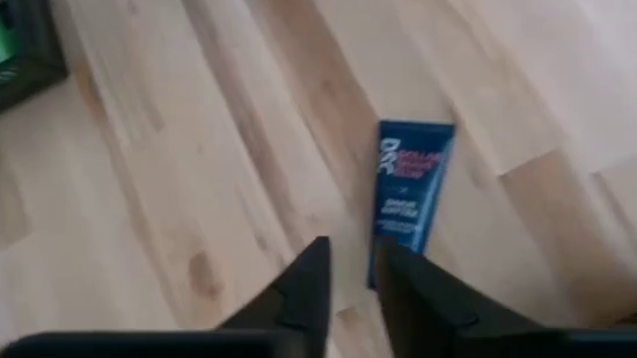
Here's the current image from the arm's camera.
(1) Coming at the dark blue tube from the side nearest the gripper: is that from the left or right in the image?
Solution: Left.
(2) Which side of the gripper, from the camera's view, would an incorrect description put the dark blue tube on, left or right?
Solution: Left.
